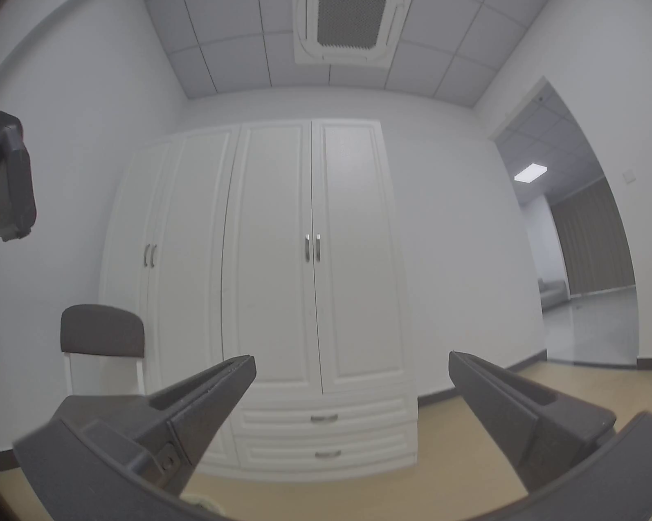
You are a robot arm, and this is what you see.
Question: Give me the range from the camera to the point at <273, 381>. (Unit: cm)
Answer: 78.6 cm

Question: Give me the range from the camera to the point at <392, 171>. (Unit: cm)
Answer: 158.0 cm

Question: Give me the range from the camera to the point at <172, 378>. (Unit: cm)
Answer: 76.6 cm

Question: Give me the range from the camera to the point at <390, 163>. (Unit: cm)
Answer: 159.7 cm

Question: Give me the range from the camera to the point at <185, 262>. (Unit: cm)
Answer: 87.4 cm

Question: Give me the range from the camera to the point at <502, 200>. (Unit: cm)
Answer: 159.7 cm

